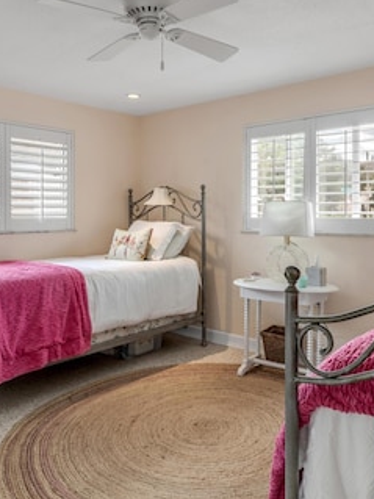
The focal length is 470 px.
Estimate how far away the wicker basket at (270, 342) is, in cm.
375.2
